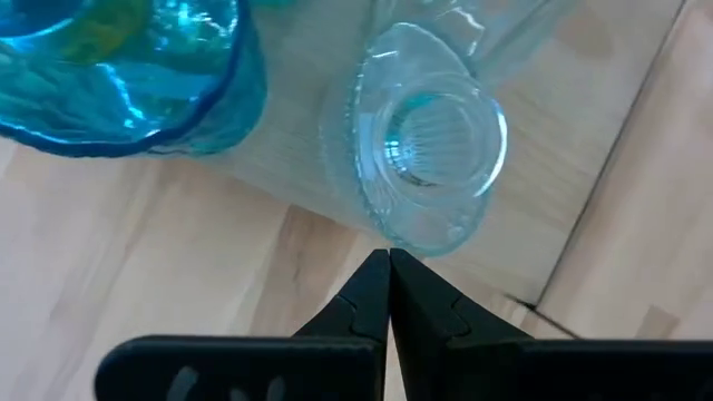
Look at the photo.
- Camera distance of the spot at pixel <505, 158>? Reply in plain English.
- The distance from the camera to the spot at pixel <505, 158> is 7.1 in.
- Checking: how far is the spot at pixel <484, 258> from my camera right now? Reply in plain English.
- Seen from the camera, the spot at pixel <484, 258> lies at a depth of 7.3 in.
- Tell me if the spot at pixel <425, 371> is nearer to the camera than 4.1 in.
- yes
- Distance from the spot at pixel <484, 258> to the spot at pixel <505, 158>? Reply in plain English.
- The actual distance between the spot at pixel <505, 158> and the spot at pixel <484, 258> is close to 2.0 in.
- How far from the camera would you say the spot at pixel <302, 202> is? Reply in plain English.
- The camera is separated from the spot at pixel <302, 202> by 6.5 in.
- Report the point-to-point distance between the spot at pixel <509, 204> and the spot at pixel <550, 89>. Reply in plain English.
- The spot at pixel <509, 204> and the spot at pixel <550, 89> sit about 2.4 in from each other.
